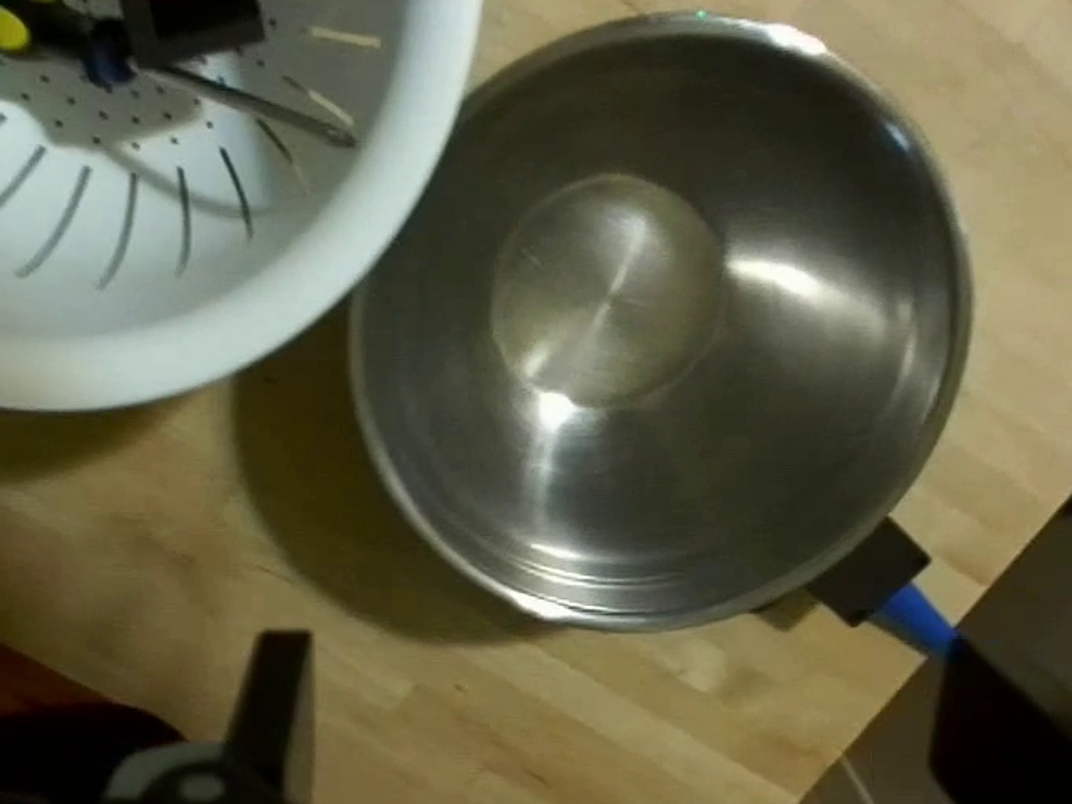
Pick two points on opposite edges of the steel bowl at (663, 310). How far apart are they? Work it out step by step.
Actual size ≈ 20.8 cm
Opposite edges: (513, 601), (826, 51)
Size in pixels = √((826 − 513)² + (601 − 51)²) = 633 px
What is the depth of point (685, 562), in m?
0.453
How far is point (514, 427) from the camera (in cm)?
51.7
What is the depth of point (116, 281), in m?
0.438
